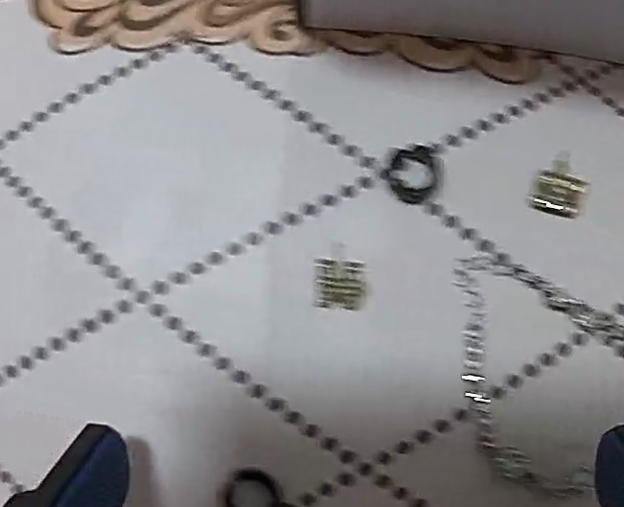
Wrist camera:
Camera distance of the surface at <7, 338>?

12.8 cm.

What is the depth value of the surface at <232, 50>?

14.5 cm.

distance from camera to the surface at <259, 34>?

14.6 cm.

distance the surface at <259, 34> and the surface at <382, 5>

3.3 cm.

What is the distance between the camera and the surface at <435, 46>?

14.5 cm.

Is the surface at <382, 5> at less than 6 cm from the camera?

Nope.

